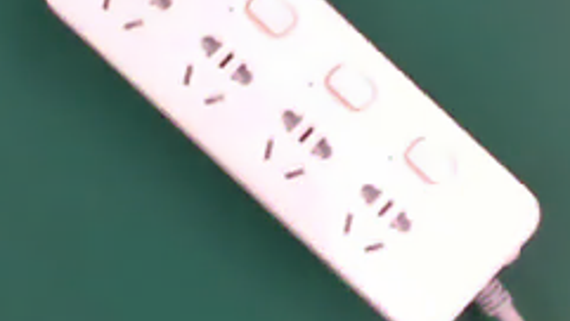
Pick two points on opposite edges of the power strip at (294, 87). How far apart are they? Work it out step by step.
True size ≈ 7.2 cm
Edge pixels: (222, 164), (351, 28)
Apparent size = sqrt((351 - 222)^2 + (164 - 28)^2) = 187 px
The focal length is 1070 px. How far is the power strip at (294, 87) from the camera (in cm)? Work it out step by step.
Depth = focal length * true size / apparent size = 1070 * 7.2 / 187 = 41.2 cm
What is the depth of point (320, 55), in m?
0.41
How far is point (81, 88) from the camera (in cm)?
43.2
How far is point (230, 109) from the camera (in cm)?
40.9
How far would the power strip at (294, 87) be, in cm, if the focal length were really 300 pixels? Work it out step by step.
Depth = focal length * true size / apparent size = 300 * 7.2 / 187 = 11.6 cm
